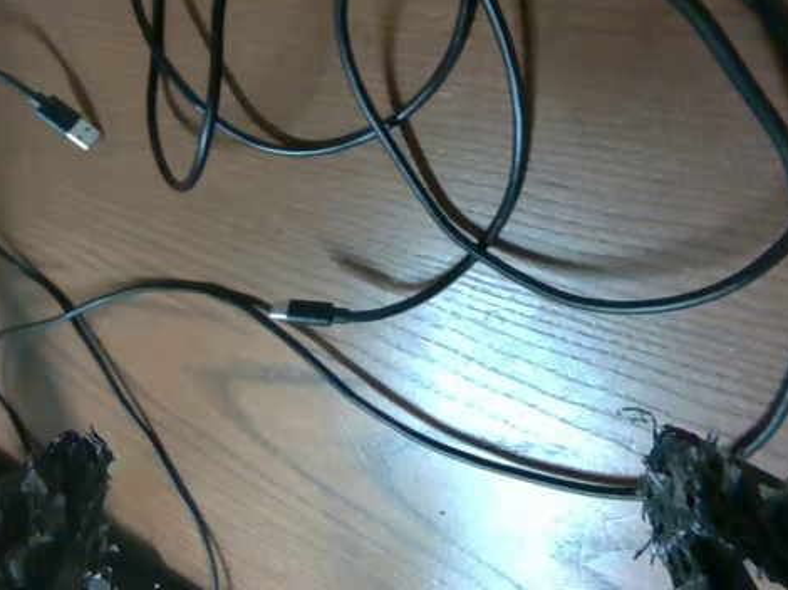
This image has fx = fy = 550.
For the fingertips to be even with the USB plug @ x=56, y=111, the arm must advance 8.7 inches.
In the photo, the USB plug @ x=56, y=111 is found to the left of the gripper.
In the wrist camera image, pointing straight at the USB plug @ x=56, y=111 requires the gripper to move up.
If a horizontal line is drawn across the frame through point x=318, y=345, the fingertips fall below it.
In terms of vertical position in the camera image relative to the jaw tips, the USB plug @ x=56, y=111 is further up.
